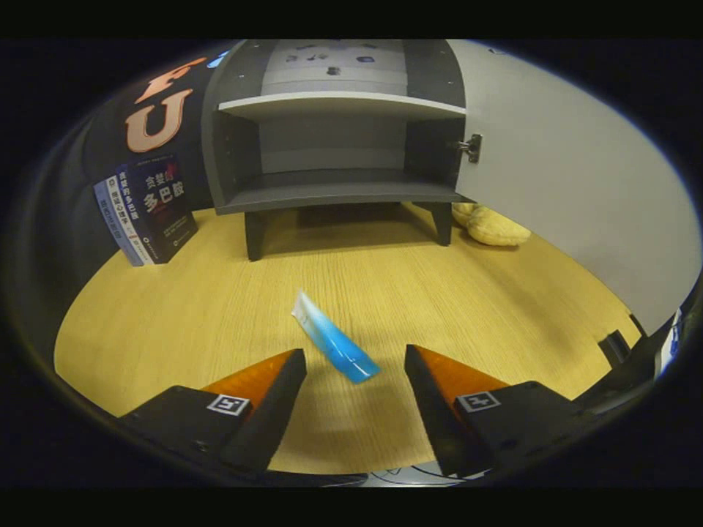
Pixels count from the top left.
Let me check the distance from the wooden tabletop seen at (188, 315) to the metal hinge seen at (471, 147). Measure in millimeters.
592 mm

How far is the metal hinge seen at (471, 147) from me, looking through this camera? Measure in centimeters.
35.6 cm

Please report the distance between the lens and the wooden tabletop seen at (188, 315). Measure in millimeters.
314 mm

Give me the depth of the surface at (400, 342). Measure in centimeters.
28.7 cm

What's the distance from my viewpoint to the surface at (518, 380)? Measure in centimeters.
21.9 cm

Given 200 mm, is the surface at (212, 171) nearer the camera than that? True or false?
false

